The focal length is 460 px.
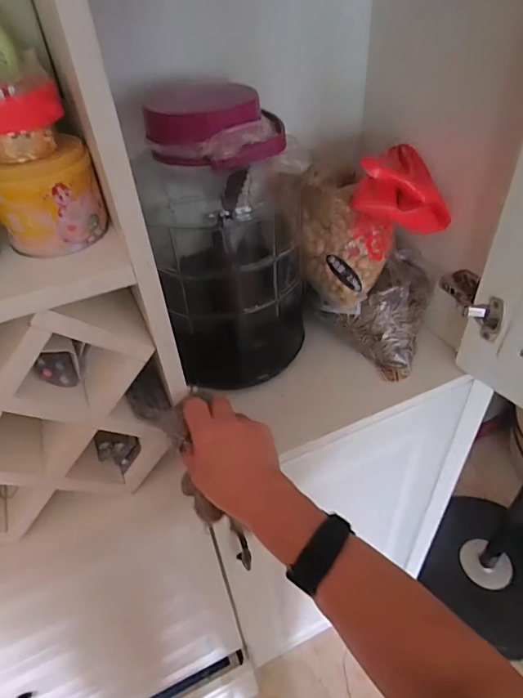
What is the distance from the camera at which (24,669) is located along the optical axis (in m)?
0.647

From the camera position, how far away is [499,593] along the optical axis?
1233 mm

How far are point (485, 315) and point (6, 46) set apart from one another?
0.563m

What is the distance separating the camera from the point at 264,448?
42.6 cm

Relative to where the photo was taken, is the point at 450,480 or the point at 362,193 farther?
the point at 450,480

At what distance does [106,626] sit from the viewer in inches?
28.73

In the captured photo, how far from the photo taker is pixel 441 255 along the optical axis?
635 millimetres

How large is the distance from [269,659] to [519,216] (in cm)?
116.9

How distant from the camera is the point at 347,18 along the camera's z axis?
613 mm

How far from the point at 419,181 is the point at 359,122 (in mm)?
188

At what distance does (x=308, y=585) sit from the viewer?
15.19 inches

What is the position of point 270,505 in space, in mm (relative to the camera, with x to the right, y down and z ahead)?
(7, 136, 401)

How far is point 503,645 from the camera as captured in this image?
3.862 ft

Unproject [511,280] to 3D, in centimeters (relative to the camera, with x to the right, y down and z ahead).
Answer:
(28.3, -7.7, 52.1)

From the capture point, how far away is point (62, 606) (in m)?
0.620

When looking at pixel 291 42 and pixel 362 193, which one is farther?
pixel 291 42

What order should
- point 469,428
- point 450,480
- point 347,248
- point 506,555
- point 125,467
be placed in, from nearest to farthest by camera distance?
point 125,467 → point 347,248 → point 469,428 → point 450,480 → point 506,555

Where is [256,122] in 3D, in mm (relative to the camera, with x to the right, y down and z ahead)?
(-5, -223, 453)

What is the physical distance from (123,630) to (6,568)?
327 millimetres

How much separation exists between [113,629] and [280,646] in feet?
1.872

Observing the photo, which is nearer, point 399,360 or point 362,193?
point 362,193

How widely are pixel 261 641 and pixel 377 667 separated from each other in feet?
3.153

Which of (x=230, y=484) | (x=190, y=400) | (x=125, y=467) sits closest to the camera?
(x=230, y=484)
